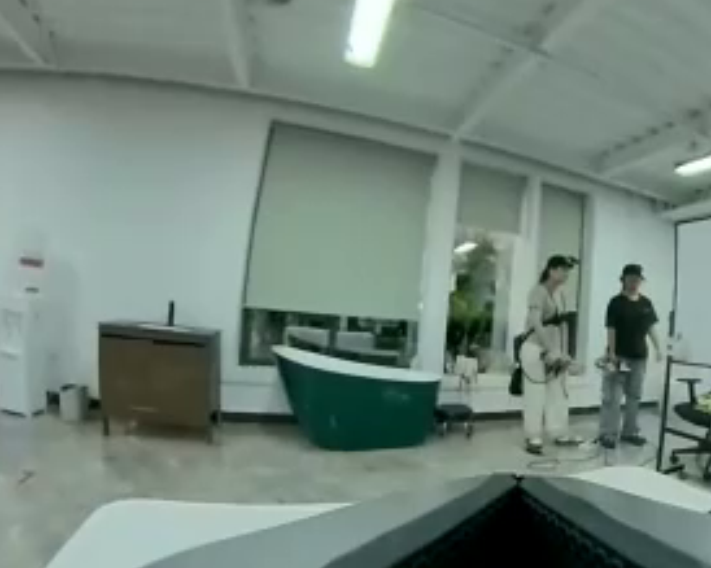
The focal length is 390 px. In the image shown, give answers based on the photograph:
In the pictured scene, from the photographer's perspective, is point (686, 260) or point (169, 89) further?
point (169, 89)

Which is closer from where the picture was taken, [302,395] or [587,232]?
[302,395]

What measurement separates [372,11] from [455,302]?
8.302 feet

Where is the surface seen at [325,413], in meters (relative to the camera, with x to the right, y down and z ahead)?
(-0.227, 0.866, 2.688)

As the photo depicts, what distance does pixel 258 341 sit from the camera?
3.45 meters

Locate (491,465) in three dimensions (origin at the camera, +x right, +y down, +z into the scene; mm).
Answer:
(855, 1261, 2425)

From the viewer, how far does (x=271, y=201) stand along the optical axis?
344.8 cm

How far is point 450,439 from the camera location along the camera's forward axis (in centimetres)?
301.0

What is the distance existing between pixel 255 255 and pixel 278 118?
1.19 metres

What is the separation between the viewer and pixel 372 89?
3240 millimetres

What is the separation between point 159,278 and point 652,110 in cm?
415.2

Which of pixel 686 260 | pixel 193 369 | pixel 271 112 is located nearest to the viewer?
pixel 686 260

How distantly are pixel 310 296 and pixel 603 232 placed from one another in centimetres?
316.0

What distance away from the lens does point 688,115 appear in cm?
224.3

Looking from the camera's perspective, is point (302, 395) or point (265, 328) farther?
point (265, 328)

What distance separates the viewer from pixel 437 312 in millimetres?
3523

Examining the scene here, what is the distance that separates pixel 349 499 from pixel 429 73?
2956 mm

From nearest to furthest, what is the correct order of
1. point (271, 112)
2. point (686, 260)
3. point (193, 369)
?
1. point (686, 260)
2. point (193, 369)
3. point (271, 112)

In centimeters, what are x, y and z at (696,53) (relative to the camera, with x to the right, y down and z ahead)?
(200.9, -155.3, 162.1)

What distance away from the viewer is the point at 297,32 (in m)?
2.63

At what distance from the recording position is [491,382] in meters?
3.53

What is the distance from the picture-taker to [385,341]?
3594 millimetres

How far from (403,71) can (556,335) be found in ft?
7.82
